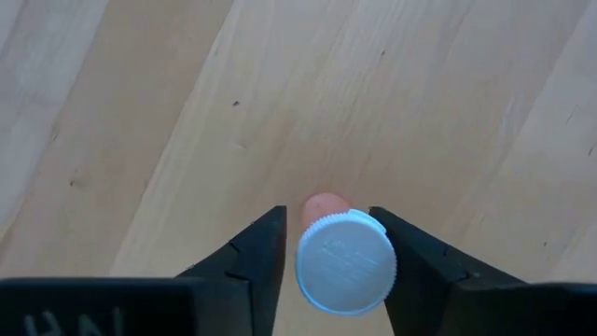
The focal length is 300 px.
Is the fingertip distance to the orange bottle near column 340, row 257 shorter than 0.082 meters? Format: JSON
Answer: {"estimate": true}
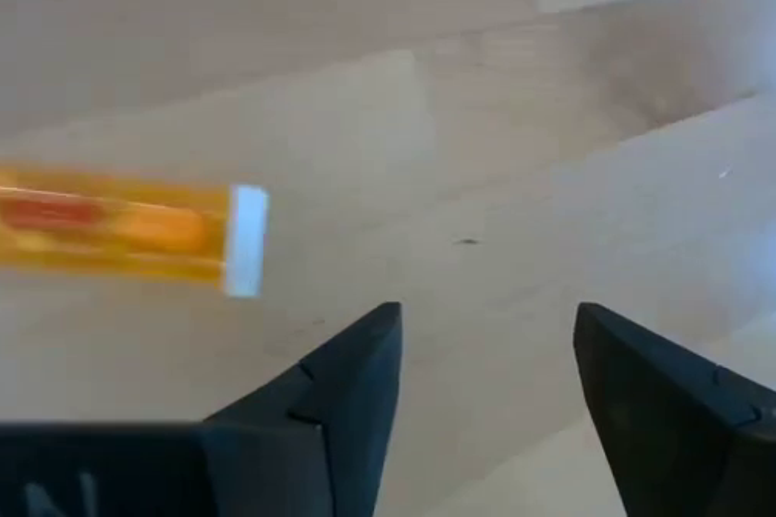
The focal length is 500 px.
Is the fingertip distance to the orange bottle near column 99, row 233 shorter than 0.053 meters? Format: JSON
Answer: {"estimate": false}
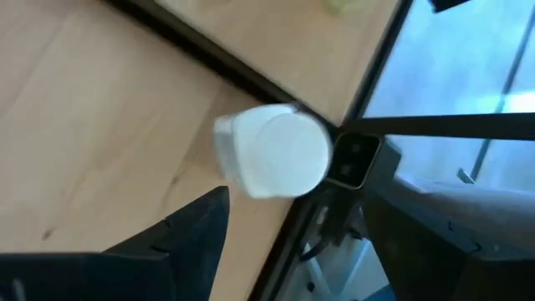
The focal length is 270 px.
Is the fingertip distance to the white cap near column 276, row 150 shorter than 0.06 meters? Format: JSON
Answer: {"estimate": true}
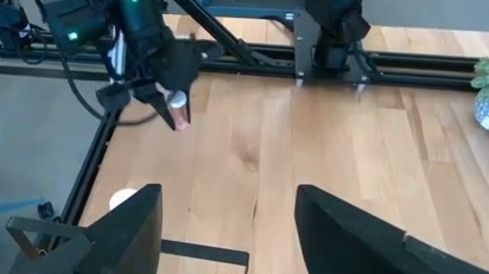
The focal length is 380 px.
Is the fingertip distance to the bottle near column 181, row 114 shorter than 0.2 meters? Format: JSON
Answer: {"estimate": false}
